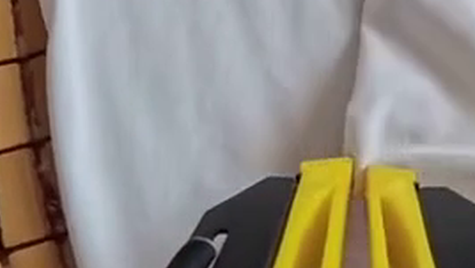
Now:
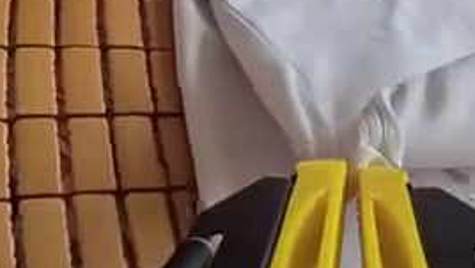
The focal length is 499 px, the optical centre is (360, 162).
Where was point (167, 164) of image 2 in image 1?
[27, 29]
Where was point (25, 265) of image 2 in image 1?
out of view
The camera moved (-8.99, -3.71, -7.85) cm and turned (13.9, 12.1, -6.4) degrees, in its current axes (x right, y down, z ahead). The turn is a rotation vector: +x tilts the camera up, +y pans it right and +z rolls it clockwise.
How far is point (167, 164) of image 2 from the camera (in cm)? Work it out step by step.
Same point in image 1: (27, 29)
Lens distortion: too large to triangulate
Estimated depth ≈ 25.5 cm
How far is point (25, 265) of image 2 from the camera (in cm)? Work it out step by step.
Same point in image 1: out of view, so can't triangulate
Estimated depth ≈ 19.2 cm
